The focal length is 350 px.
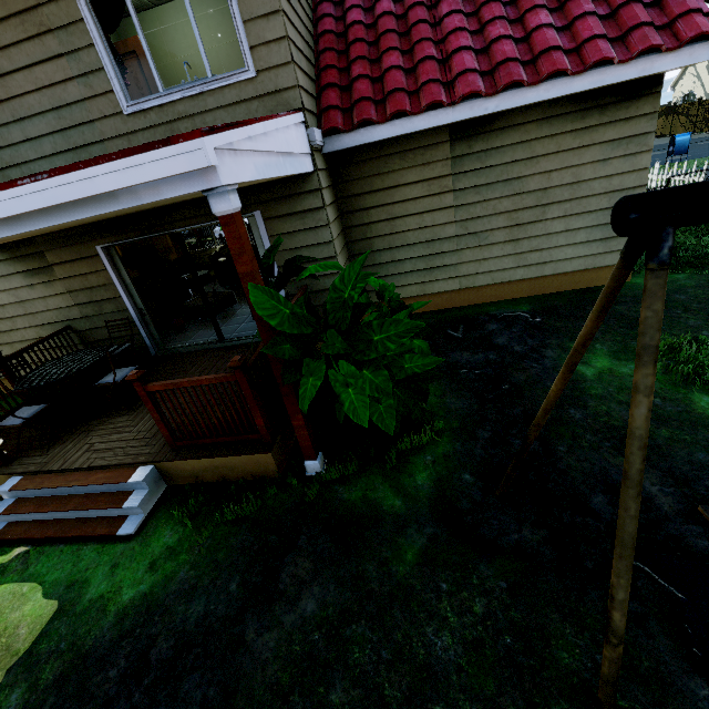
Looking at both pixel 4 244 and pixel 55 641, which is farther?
pixel 4 244

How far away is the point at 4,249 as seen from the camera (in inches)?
243

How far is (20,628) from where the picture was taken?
9.74 ft

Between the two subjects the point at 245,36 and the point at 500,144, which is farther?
the point at 500,144

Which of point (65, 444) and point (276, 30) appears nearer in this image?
point (276, 30)

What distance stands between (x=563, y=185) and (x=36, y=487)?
27.8 ft

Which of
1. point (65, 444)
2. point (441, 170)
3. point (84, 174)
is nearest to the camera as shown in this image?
point (84, 174)

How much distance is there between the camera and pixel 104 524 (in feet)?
12.4

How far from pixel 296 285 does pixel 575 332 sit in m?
4.40

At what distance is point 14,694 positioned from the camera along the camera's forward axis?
2.54 meters

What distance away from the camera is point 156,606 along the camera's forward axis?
2.90 meters

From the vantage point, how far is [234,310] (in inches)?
336

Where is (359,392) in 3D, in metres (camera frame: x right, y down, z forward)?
(0.04, 0.27, 2.54)

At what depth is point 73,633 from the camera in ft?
9.34

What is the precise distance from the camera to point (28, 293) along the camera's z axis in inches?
258

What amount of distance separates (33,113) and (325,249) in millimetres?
4549

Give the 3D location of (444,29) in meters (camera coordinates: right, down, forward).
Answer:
(1.38, -4.98, 5.43)

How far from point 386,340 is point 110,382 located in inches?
175

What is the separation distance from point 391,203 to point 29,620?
6788mm

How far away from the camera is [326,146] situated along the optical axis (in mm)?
5473

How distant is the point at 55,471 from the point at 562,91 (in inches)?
322

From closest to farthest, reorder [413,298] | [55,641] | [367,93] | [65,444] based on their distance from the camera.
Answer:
[55,641]
[65,444]
[367,93]
[413,298]

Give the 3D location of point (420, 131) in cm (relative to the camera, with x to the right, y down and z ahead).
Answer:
(105, -355, 564)
